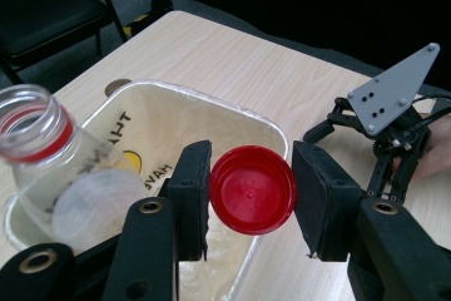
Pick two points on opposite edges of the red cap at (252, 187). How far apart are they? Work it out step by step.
Physical size ≈ 3.0 cm
Edges: (252, 146), (252, 235)
Size in the image = 235 − 146 = 89 px
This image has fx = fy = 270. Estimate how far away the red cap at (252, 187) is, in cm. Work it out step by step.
Depth = focal length × physical size / size in the image = 270 × 3.0 / 89 = 9.1 cm
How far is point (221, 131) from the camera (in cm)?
24.9
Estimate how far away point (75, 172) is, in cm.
14.7
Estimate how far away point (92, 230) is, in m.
0.16
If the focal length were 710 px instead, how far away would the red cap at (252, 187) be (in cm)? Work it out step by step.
Depth = focal length × physical size / size in the image = 710 × 3.0 / 89 = 23.9 cm
